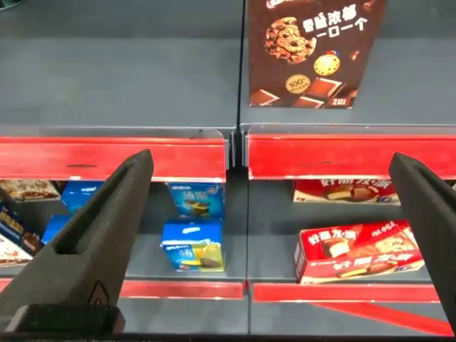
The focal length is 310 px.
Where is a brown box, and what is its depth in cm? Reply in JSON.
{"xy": [311, 34], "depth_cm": 22.1}
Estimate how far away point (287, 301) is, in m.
0.59
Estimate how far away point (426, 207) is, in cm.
9.9
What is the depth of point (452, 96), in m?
0.29
